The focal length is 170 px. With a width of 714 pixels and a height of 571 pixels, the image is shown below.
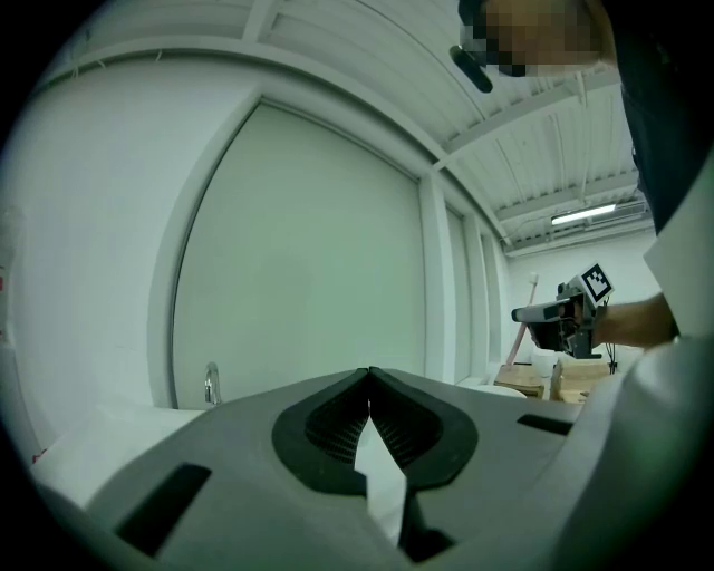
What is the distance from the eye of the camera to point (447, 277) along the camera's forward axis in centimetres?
130.6

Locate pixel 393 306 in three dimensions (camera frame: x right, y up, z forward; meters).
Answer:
(0.229, -0.145, 1.121)

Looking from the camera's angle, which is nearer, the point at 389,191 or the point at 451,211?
the point at 389,191

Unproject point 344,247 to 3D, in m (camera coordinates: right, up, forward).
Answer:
(-0.088, 0.220, 0.959)

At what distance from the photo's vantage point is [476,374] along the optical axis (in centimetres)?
169.2

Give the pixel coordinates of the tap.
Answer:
(210, 384)

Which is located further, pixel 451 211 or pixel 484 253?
pixel 484 253

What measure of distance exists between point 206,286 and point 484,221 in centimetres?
337.1

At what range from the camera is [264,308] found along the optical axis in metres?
0.682

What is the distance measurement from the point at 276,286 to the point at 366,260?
551 mm

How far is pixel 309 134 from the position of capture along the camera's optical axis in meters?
0.912

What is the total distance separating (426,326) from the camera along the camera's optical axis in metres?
1.300

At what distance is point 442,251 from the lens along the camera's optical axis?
1313 mm

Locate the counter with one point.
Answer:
[96,431]

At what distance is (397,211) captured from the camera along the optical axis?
1296 mm

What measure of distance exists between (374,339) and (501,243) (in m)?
3.917

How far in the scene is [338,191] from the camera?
98.8 centimetres

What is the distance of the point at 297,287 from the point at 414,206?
4.256 ft

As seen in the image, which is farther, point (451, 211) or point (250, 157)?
point (451, 211)
